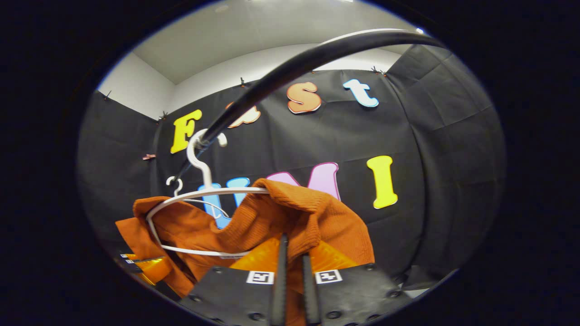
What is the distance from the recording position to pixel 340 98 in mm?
759

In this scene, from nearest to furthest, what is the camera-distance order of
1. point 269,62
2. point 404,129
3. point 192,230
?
point 192,230, point 404,129, point 269,62

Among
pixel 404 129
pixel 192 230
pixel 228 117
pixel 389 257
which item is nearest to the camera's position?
pixel 228 117

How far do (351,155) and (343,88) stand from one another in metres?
0.53

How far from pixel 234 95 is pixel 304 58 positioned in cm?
93.0

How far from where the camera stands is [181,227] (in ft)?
0.49

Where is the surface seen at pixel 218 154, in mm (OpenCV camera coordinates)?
(-390, -72, 707)

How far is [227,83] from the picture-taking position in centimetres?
89.4

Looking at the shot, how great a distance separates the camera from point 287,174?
646mm

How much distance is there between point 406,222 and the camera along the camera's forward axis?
0.56 meters

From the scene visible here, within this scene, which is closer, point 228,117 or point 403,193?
point 228,117

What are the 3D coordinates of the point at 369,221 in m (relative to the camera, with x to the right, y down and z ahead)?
(0.375, 0.299, 0.582)

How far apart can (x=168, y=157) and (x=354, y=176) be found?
1.15 m

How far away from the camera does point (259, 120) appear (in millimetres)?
742

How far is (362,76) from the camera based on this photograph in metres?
0.81

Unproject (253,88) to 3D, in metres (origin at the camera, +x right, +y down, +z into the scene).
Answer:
(-0.030, -0.070, 0.097)

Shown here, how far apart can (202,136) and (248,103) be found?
98 millimetres

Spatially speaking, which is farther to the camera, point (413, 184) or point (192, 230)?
point (413, 184)

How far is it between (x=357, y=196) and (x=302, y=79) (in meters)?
0.88

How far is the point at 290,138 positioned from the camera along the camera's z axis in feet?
2.31

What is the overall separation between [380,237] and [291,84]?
113.9 centimetres

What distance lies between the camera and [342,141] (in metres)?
0.69

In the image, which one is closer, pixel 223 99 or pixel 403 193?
pixel 403 193
